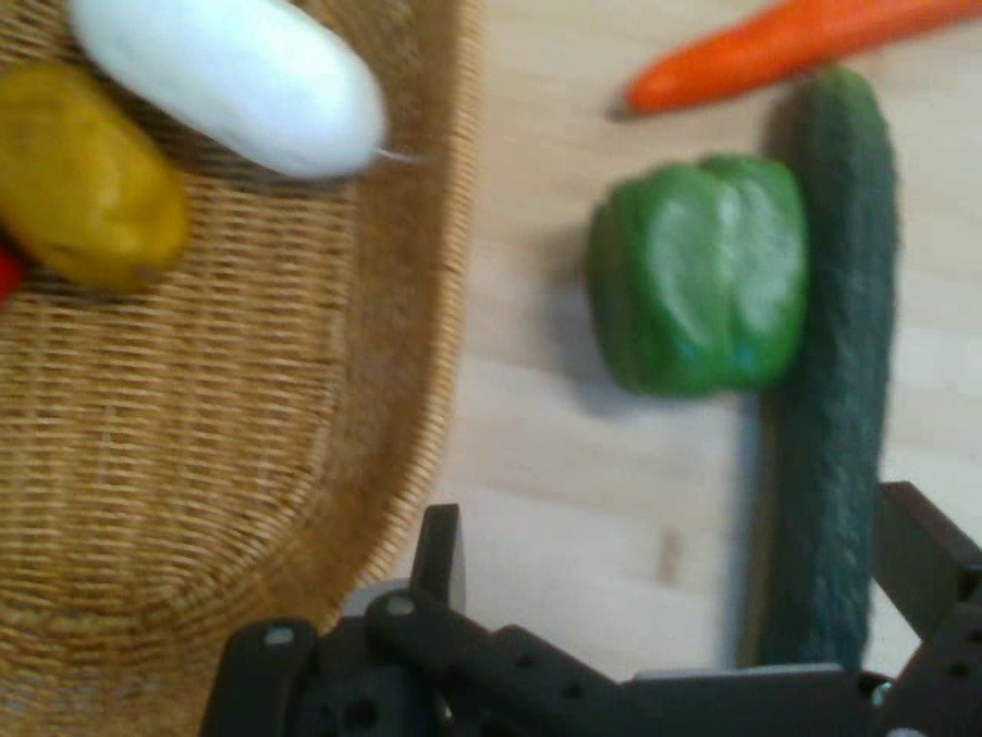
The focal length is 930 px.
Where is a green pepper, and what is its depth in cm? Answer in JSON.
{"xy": [697, 260], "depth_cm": 30.4}
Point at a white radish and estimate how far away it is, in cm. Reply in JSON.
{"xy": [250, 72], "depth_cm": 31.1}
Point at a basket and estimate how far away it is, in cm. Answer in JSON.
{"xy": [223, 438], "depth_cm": 34.0}
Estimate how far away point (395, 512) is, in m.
0.275
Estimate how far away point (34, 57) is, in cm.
37.0
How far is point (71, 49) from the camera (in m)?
0.372
